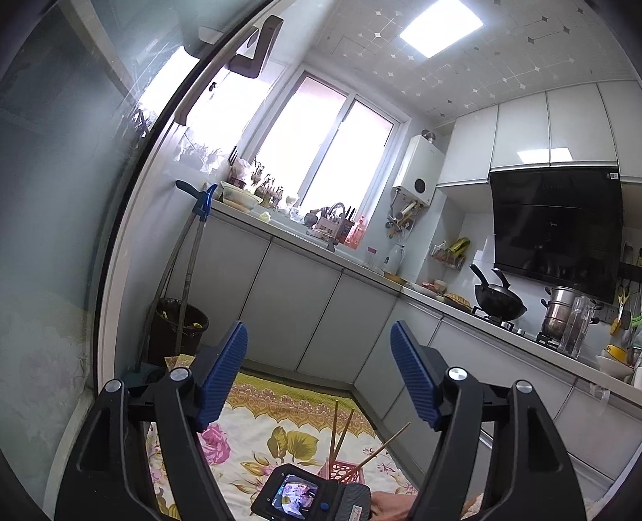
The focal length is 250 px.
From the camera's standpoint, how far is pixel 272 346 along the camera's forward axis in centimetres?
123.7

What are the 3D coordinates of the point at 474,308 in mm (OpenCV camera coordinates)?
(806, 249, 1113)

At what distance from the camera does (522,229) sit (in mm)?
1082

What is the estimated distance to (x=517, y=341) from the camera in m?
0.647

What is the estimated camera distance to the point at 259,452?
15.84 inches

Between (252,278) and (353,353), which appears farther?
(353,353)

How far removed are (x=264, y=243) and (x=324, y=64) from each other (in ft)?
5.670

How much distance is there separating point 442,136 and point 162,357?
262.9 cm

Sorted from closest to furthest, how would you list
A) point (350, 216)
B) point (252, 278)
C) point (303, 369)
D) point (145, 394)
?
1. point (145, 394)
2. point (252, 278)
3. point (303, 369)
4. point (350, 216)

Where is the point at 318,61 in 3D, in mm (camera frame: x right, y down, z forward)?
(-20, -1730, 1645)

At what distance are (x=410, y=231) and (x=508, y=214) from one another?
0.900 meters

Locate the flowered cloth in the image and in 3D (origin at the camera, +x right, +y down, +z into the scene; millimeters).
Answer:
[257, 437], at (-145, 400, 444)

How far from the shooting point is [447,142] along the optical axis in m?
1.895

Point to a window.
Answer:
(321, 147)

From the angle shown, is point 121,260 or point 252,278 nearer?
point 121,260

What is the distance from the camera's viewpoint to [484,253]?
151.7cm

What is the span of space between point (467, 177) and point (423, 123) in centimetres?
89.2

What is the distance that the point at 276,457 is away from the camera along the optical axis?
0.406 m

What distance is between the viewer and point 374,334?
141.0 cm

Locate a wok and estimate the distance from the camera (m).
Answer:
(501, 306), 0.965 m
